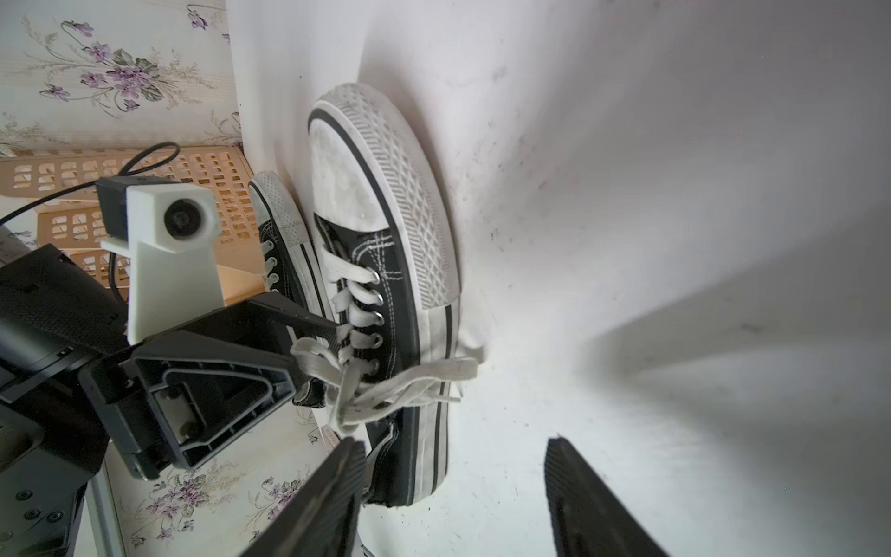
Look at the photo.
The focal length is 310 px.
**How far left/right must the TCP travel to sit in line with the sneaker at column 369, row 223 in cm?**
left: 3.5

**I need to center on the shoe at column 292, row 271. Shift left or right?**
left

**Say the depth of the sneaker at column 369, row 223. Answer in cm.**
13.6

